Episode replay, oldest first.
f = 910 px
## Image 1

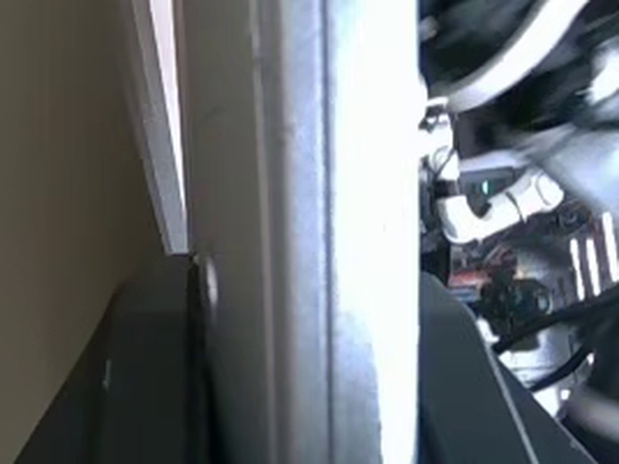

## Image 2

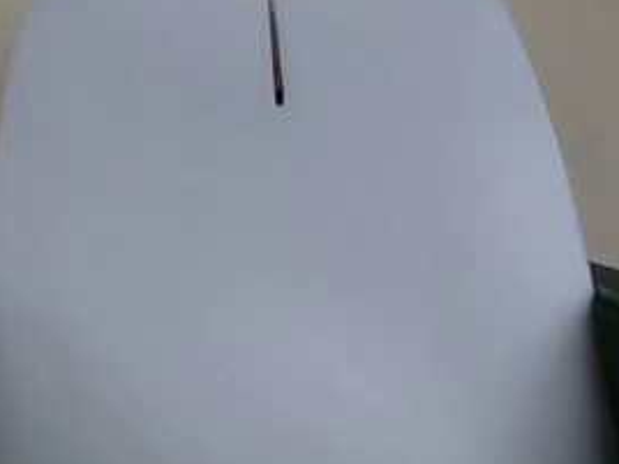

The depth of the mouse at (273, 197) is 3.3 inches.
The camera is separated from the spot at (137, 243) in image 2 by 3.1 inches.
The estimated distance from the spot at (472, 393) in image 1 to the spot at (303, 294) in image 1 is 0.8 inches.
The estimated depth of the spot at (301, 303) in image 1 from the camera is 2.3 inches.
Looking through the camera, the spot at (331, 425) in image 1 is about 2.3 inches away.
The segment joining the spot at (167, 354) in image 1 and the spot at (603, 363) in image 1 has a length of 14.3 inches.
